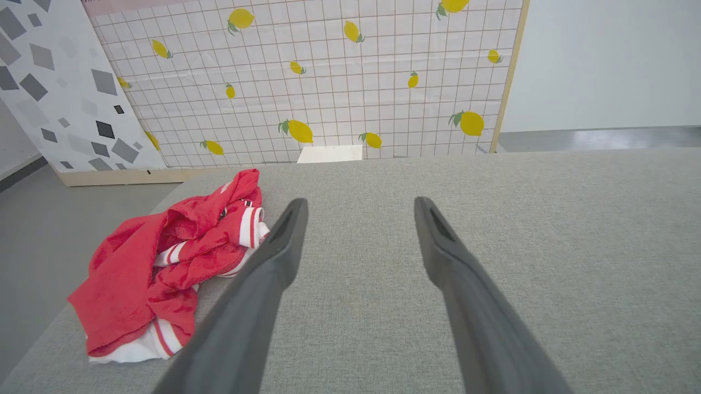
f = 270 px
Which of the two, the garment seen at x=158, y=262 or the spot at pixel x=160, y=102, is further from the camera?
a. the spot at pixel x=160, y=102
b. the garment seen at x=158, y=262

a

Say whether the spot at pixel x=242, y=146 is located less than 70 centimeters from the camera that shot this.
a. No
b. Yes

a

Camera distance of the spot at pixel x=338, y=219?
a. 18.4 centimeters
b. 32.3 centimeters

b

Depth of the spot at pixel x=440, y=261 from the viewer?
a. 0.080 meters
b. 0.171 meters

a

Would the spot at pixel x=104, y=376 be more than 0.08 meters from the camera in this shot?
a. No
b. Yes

b

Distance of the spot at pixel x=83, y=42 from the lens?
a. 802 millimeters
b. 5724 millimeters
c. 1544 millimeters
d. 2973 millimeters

a

